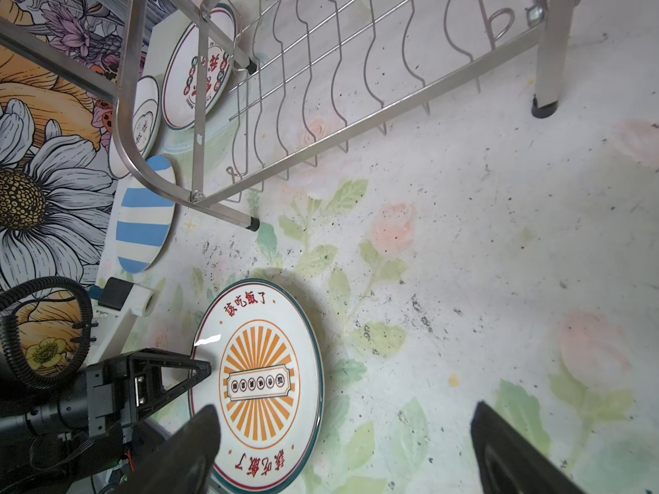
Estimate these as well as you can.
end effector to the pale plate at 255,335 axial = 187 millimeters
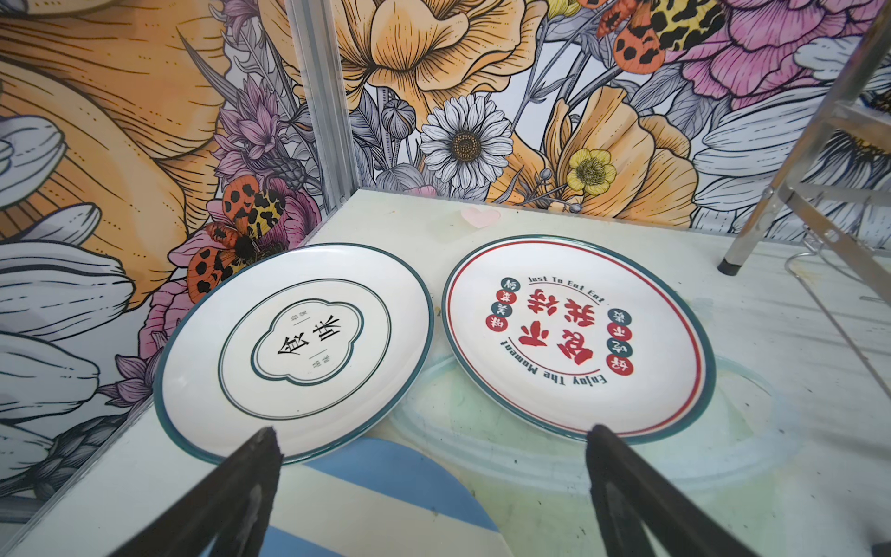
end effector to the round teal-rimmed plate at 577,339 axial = 138 millimeters
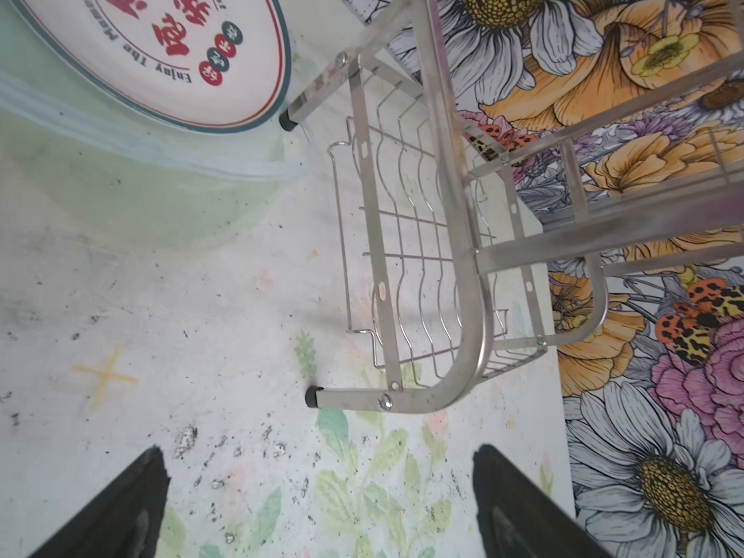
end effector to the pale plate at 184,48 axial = 238 millimeters
